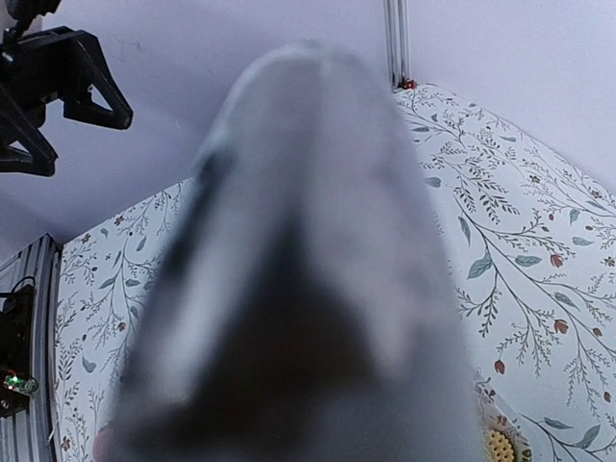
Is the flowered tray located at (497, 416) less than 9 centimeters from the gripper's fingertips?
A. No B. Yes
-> A
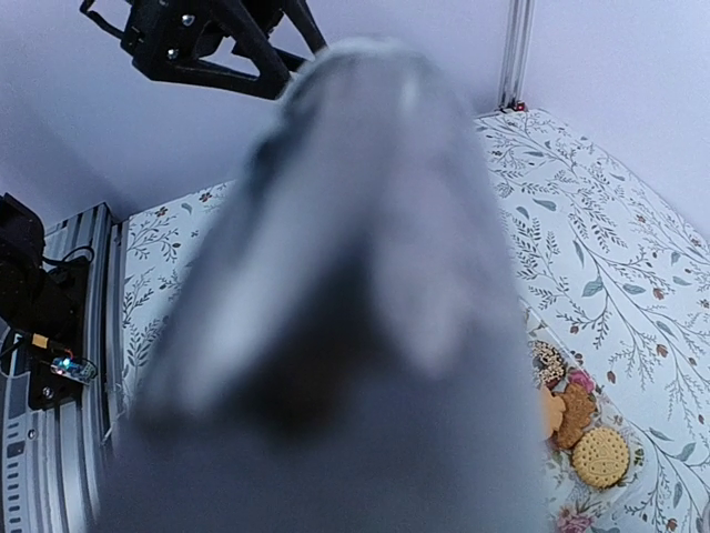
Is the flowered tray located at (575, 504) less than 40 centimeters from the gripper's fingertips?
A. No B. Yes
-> B
